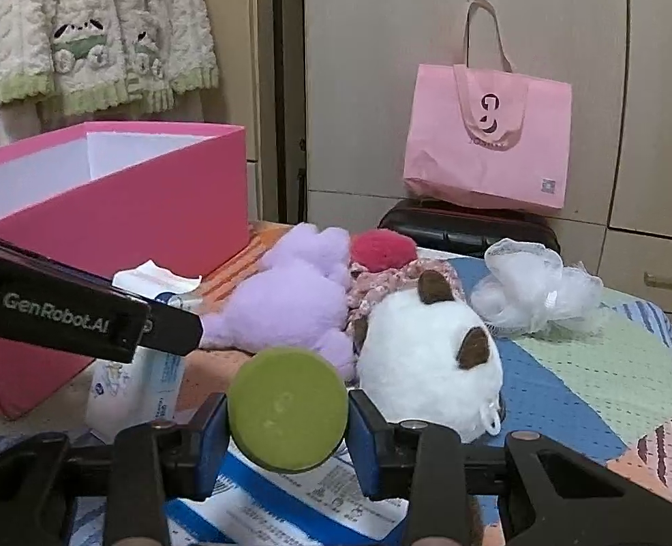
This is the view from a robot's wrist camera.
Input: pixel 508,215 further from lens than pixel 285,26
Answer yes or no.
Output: no
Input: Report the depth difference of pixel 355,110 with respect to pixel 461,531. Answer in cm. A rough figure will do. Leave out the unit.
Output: 102
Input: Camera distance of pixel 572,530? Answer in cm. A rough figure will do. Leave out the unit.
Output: 6
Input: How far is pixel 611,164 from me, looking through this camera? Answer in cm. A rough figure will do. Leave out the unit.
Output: 99
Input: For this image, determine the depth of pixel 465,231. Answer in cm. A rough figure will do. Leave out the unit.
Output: 92
